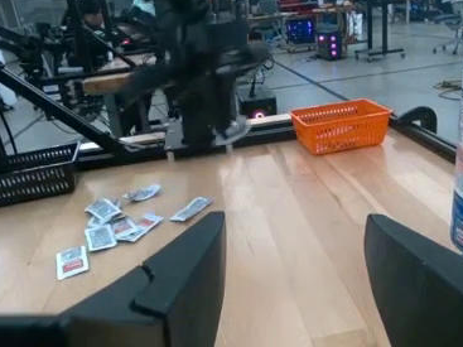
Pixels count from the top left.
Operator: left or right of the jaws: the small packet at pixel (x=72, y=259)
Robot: left
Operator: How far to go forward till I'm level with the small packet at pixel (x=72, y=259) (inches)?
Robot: 11.7 in
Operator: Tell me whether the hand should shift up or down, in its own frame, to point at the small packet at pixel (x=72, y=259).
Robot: down
